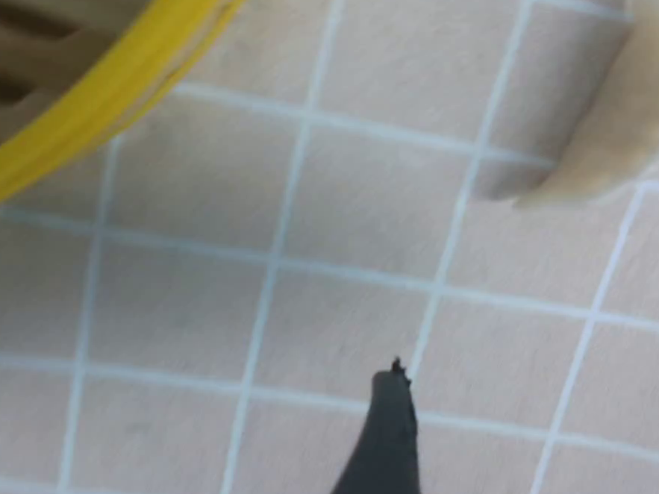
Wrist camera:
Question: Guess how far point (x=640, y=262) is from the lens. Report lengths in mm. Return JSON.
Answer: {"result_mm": 200}

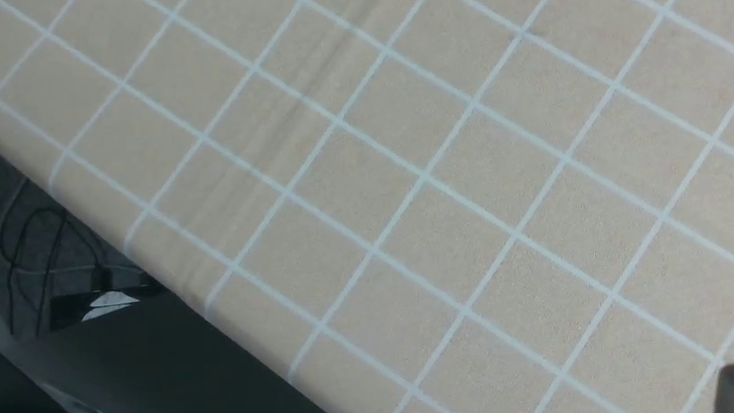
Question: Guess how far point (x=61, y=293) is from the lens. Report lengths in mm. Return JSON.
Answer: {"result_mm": 1243}

